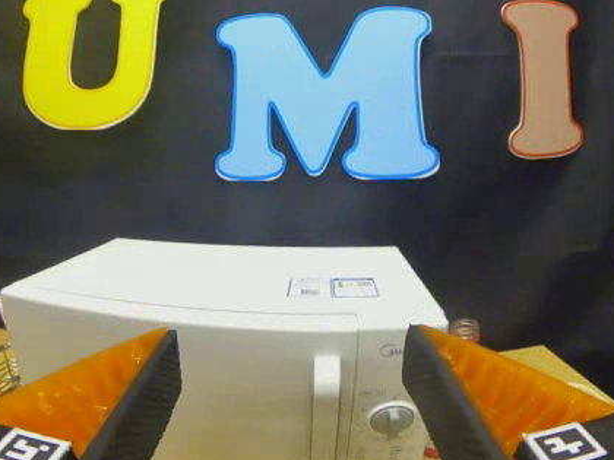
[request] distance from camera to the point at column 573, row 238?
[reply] Maybe 68.3 cm.
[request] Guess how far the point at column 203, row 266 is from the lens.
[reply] The depth is 50.2 cm.
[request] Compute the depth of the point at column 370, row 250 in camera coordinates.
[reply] I'd say 57.2 cm.
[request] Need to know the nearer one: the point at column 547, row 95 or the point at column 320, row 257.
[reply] The point at column 320, row 257, I think.
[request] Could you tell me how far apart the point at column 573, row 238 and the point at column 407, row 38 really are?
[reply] That's roughly 45.0 cm.
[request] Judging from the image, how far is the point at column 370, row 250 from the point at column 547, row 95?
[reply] ~40.3 cm
